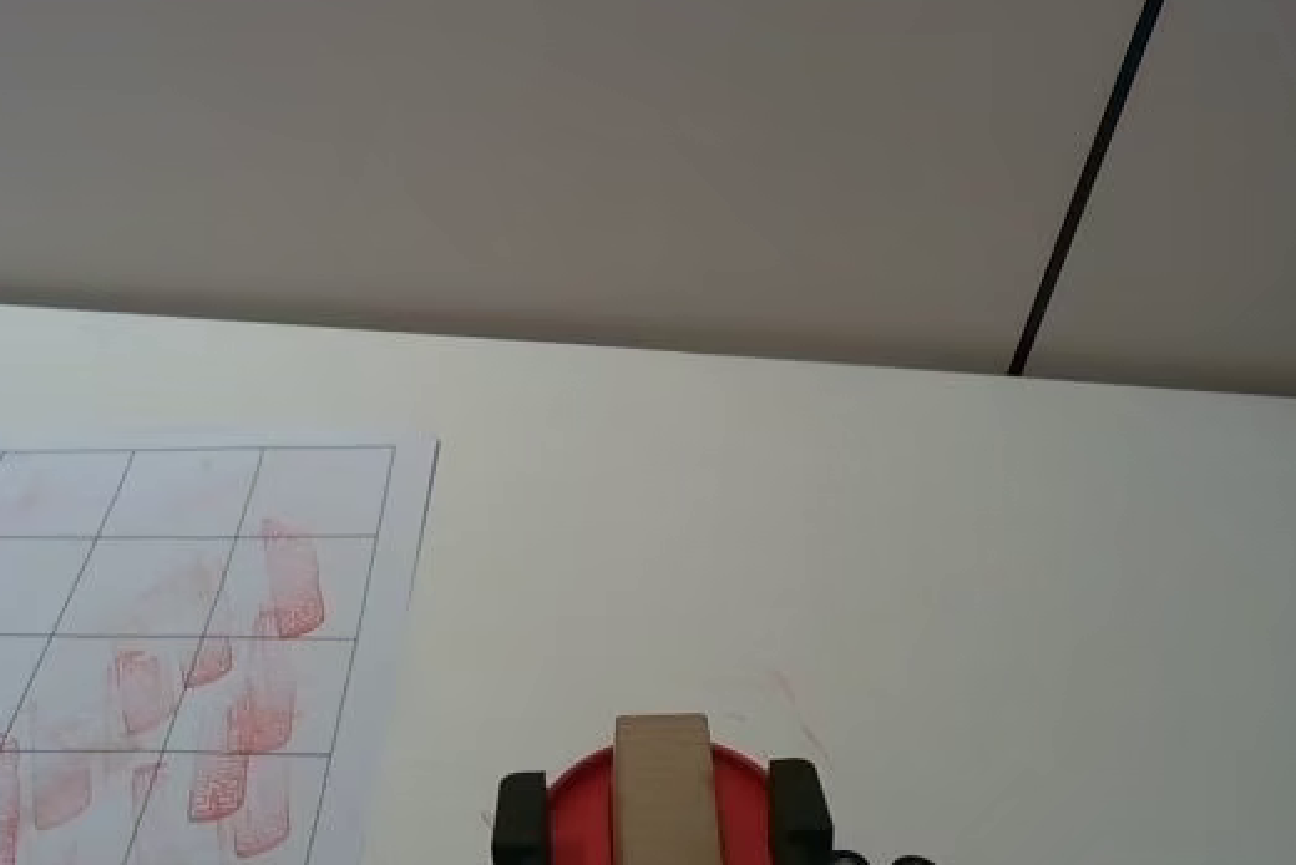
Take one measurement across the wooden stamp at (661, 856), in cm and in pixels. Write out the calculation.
Real span ~ 1.7 cm
Endpoints: (617, 859), (722, 854)
Apparent span = sqrt((722 - 617)**2 + (859 - 854)**2) = 105 px
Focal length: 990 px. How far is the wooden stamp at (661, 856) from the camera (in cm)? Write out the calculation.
Depth = focal length * real span / apparent span = 990 * 1.7 / 105 = 16.0 cm
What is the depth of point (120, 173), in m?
0.292
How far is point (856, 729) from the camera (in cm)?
23.5
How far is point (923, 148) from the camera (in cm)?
25.7
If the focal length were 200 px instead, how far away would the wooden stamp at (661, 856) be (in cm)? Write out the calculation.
Depth = focal length * real span / apparent span = 200 * 1.7 / 105 = 3.2 cm
